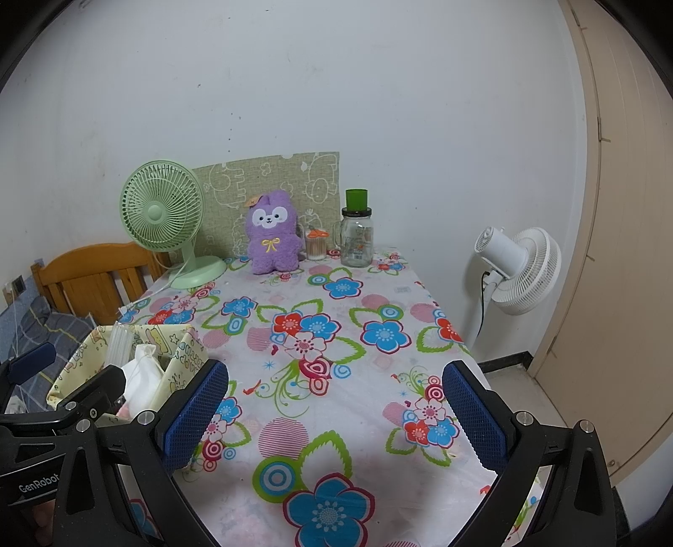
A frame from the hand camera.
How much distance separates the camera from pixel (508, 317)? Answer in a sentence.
Pixel (508, 317) is at a depth of 38.8 in.

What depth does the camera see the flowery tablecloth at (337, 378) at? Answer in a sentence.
Looking through the camera, the flowery tablecloth at (337, 378) is about 13.2 in away.

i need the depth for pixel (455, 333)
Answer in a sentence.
The distance between the lens and pixel (455, 333) is 16.0 in.

